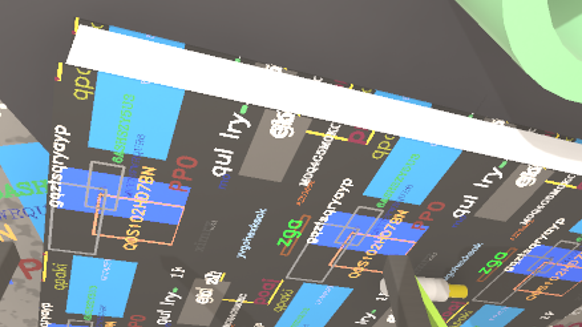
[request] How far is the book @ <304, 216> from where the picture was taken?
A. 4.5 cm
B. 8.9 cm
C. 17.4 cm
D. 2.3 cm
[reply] C
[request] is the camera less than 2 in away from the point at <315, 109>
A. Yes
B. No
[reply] B
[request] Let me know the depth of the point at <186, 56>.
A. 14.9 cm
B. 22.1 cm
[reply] A
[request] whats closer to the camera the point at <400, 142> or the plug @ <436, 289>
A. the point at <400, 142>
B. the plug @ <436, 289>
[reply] A
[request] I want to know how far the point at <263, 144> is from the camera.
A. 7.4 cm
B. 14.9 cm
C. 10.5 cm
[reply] B
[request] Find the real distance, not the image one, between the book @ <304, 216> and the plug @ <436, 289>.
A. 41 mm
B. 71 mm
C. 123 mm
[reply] B
